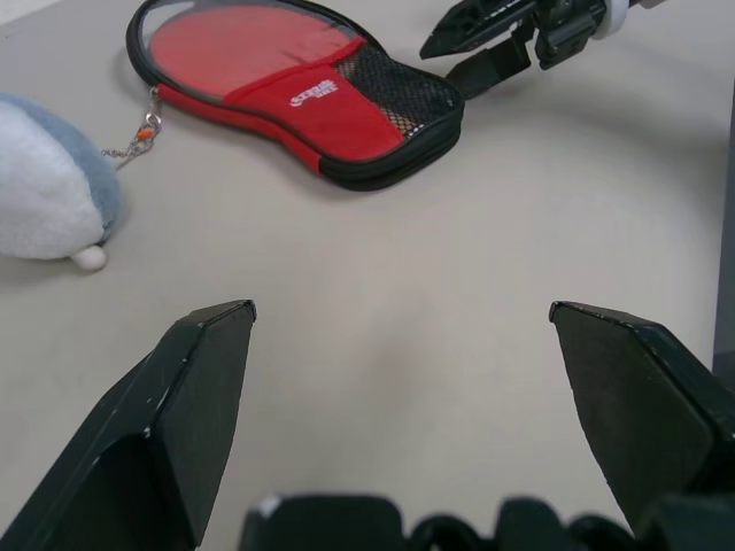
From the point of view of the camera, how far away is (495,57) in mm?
298

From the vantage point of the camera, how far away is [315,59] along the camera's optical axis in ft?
1.031

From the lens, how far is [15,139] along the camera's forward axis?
17.7 cm

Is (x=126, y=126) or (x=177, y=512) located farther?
(x=126, y=126)

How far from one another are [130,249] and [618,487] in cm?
21.9

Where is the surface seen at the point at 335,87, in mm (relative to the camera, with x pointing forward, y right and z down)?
(291, -21, -123)

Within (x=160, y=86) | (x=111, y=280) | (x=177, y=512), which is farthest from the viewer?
(x=160, y=86)

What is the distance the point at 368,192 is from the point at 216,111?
11.3 cm

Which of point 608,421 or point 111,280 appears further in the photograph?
point 111,280

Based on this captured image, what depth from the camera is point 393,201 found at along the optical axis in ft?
0.800

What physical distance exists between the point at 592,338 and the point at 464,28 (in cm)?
23.2

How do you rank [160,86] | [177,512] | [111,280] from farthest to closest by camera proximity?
[160,86] → [111,280] → [177,512]

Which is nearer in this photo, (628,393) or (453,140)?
(628,393)

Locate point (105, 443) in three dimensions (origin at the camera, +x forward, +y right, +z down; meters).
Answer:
(0.056, -0.033, 0.021)

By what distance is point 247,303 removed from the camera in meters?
0.100

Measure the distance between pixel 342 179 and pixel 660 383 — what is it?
0.204 metres

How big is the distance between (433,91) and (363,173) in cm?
9.0

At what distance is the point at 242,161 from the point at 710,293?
0.841ft

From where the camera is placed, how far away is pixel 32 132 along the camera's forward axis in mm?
182

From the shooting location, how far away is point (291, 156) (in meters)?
0.265

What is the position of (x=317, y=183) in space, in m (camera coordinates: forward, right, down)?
(0.252, -0.028, -0.053)

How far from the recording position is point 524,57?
0.294 m

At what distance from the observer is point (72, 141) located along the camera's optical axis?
20.1cm
